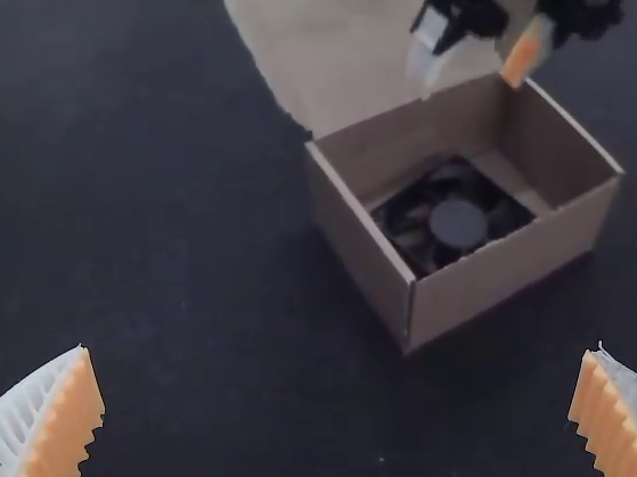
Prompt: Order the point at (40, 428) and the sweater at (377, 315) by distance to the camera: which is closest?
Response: Sweater not visible.

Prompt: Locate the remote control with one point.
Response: Remote control not visible.

Prompt: Can you tell how far the point at (394, 379) is from the camera? No need to be exact.
Response: Around 0.40 m.

